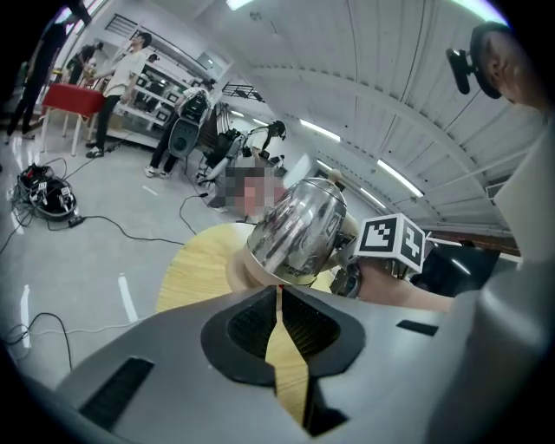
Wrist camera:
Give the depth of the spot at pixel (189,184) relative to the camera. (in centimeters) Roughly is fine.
About 192 centimeters

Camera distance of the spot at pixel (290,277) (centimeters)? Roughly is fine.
About 20 centimeters

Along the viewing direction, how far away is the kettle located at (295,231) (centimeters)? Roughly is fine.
About 19 centimeters

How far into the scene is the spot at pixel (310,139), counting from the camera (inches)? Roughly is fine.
About 178 inches

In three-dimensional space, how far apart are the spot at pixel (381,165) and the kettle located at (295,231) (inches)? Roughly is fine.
About 129 inches

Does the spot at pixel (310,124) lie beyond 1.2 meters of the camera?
Yes

